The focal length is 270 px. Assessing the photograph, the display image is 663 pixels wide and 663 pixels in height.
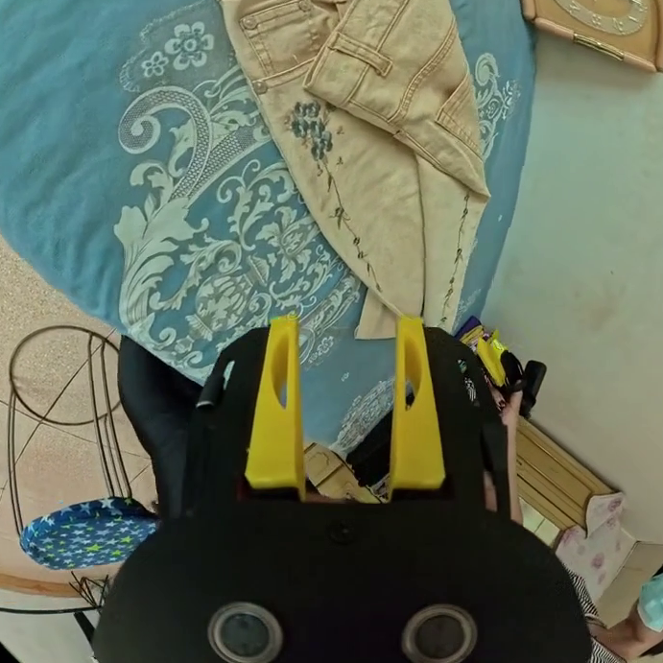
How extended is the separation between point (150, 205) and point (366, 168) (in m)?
0.288

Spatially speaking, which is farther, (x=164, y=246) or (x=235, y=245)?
(x=235, y=245)

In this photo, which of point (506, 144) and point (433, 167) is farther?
point (506, 144)

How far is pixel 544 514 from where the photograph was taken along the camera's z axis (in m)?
1.455

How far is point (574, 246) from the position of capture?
787 mm

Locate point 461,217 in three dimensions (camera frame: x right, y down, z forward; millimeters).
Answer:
(252, -221, 455)

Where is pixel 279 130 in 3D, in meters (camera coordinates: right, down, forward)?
(-0.058, -0.214, 0.239)

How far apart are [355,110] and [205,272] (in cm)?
26.8

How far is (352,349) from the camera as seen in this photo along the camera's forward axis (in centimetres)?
66.7

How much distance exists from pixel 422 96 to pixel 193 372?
499mm

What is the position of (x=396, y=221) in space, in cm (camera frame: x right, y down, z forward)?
(11.6, -19.8, 45.0)

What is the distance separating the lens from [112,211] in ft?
0.613

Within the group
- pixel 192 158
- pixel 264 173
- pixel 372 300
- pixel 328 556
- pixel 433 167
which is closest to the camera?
pixel 328 556

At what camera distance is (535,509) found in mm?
1536

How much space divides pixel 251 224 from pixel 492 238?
0.988 meters

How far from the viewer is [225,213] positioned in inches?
10.76

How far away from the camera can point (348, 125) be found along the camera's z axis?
0.285m

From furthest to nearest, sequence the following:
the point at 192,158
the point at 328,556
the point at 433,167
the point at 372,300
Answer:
the point at 372,300 → the point at 433,167 → the point at 192,158 → the point at 328,556

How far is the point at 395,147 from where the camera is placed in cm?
35.0

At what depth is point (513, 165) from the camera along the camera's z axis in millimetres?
681

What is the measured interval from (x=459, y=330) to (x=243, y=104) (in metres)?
1.431

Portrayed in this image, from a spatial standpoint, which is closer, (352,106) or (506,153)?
(352,106)

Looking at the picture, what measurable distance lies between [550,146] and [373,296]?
88.1cm
